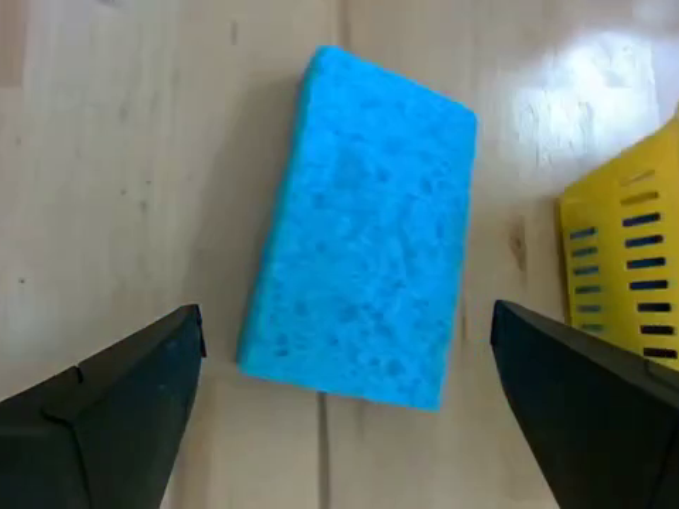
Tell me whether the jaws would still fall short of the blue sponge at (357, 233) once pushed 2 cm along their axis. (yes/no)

yes

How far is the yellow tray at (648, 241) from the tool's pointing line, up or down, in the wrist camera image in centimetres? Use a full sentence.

In the end effector frame, the vertical misalignment between the approach axis and the yellow tray at (648, 241) is 0.7 cm up.

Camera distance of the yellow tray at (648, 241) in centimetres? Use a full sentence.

The yellow tray at (648, 241) appears at a camera distance of 14.6 cm.

